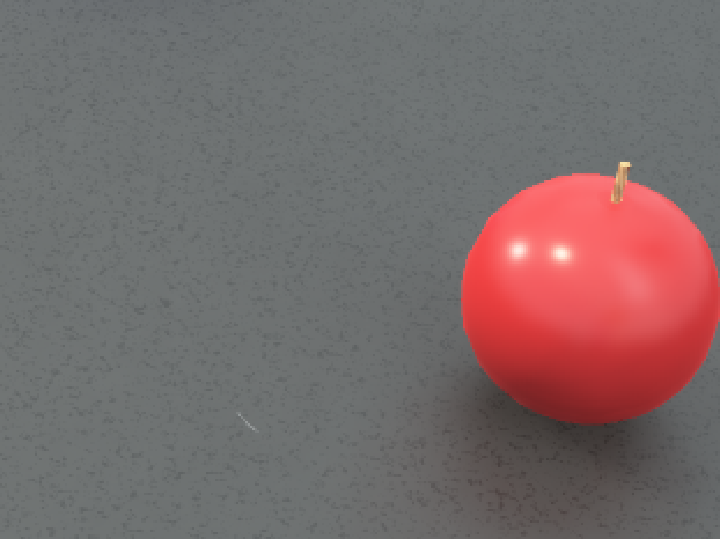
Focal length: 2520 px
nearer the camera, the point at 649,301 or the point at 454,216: the point at 649,301
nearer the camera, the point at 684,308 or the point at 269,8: the point at 684,308
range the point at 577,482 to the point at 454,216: 11.4 cm
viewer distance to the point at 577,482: 60.2 cm
